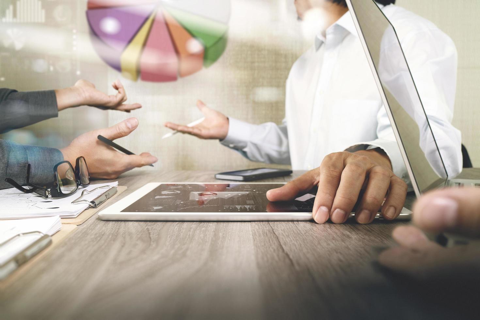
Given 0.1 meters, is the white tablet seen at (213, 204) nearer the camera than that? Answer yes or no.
no
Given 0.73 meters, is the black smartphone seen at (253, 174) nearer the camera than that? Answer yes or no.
yes
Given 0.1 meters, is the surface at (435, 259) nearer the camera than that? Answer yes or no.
no
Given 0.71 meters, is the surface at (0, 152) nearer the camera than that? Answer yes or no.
yes
